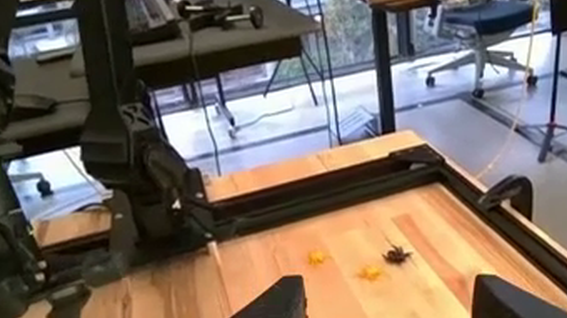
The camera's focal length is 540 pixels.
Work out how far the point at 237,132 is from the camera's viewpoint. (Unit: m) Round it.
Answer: Roughly 3.25 metres from the viewpoint.
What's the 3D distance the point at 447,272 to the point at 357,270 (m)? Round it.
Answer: Roughly 0.10 metres in a straight line.
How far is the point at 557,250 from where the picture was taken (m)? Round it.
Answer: I'd say 0.52 metres.
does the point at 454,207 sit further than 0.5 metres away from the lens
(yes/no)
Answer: Yes.
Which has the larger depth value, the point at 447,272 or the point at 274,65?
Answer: The more distant is the point at 274,65.
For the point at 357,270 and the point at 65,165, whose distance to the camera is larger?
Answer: The point at 65,165.
